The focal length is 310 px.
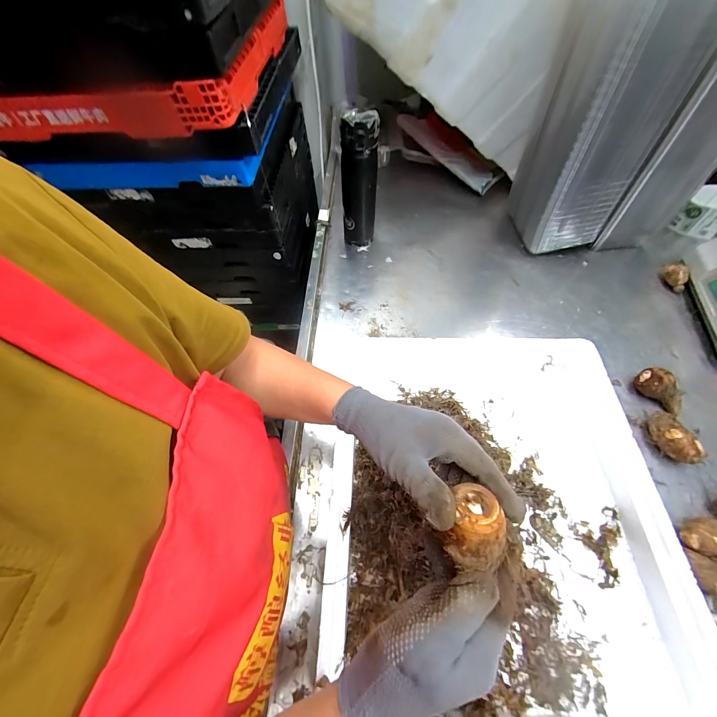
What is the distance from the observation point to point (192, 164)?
0.458 meters

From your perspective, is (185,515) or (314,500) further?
(314,500)

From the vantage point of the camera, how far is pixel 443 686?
0.190m

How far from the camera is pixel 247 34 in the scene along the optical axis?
0.441 metres

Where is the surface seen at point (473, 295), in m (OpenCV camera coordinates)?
(0.226, -0.125, 0.607)

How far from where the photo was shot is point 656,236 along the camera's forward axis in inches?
27.35

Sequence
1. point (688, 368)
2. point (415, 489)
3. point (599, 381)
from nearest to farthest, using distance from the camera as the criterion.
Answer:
point (415, 489)
point (599, 381)
point (688, 368)

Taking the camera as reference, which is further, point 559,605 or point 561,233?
point 561,233

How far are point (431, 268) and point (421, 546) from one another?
51.2cm

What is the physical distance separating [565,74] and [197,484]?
726 millimetres

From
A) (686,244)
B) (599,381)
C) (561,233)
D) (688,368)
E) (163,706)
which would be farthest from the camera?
(686,244)

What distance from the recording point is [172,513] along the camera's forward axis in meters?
0.157

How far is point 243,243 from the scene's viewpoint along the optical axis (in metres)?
0.578

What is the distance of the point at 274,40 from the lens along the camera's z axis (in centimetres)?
50.9

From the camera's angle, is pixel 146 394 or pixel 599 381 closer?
pixel 146 394

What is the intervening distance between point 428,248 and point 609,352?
0.396 meters

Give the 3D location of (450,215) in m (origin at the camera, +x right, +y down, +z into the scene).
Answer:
(0.239, -0.371, 0.801)

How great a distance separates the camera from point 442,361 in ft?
1.552

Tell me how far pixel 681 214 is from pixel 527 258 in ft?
1.120

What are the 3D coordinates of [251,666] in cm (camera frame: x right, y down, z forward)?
(-8.7, 25.3, 25.3)

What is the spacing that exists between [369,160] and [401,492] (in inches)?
20.87

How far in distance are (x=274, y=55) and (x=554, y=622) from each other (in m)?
0.885

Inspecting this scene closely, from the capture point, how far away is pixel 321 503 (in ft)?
1.375
